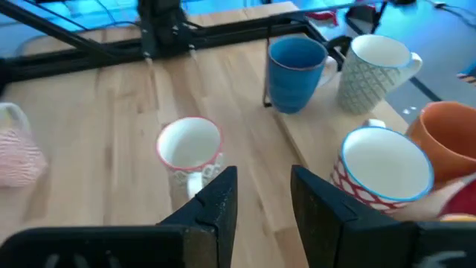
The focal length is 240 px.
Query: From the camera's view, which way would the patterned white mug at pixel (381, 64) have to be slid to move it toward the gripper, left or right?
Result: left
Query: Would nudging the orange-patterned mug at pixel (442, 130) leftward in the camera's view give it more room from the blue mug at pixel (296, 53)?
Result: no
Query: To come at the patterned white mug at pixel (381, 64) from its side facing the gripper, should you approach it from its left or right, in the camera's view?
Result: left
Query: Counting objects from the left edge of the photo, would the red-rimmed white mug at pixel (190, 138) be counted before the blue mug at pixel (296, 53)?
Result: yes
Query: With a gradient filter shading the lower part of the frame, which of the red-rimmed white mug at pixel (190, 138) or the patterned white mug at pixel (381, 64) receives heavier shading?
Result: the red-rimmed white mug
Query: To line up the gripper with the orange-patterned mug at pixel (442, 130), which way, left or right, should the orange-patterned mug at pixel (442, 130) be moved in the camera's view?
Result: left
